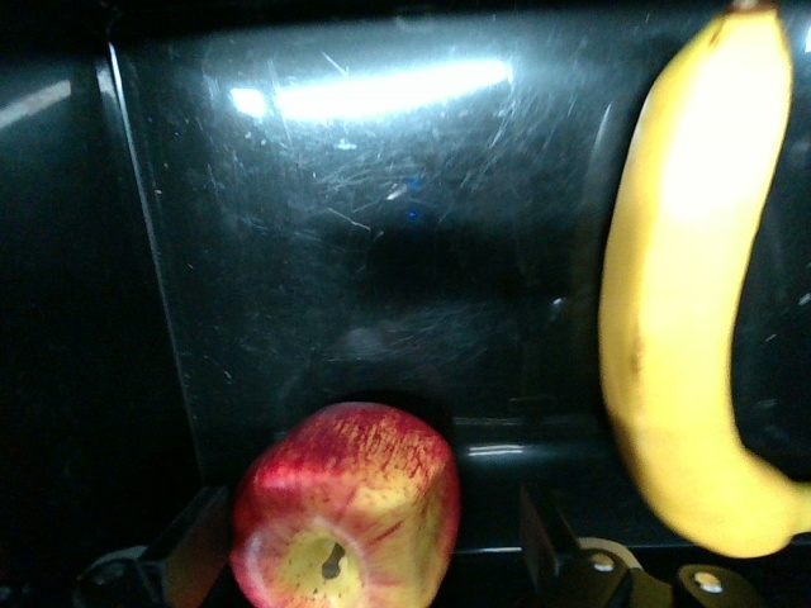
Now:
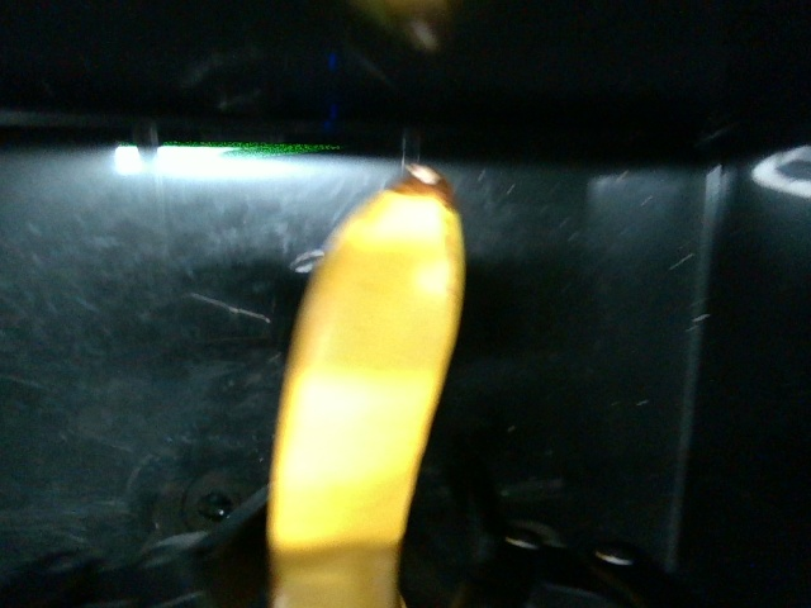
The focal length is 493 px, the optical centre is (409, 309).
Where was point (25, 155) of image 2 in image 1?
[442, 19]
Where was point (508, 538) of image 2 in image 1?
on the gripper
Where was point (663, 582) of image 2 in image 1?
on the gripper
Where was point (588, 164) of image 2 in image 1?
out of view
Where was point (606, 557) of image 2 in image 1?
on the gripper
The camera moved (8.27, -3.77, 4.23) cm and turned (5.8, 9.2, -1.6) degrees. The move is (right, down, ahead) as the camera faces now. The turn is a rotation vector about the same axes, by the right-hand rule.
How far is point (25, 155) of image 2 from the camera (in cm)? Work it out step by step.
Match in image 1: (442, 19)
Lens distortion: small
With the camera's turn undone = (442, 19) rotated by (-5.8, -9.2, 1.6) degrees = (370, 82)
Shift in x = 370 - 25 = 345 px
Pixels from centre = 370 - 409 = -39 px
Depth = (focal length × move right - pixels from centre × move ahead) / shift = (493 × 8.27 - (-39) × 4.23) / 345 = (4077.11 - (-164.97)) / 345 = 4242.08 / 345 = 12.3 cm
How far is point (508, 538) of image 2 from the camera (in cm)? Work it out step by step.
Match in image 1: it moves with the camera, so can't triangulate
Depth by eye ≈ 11.5 cm
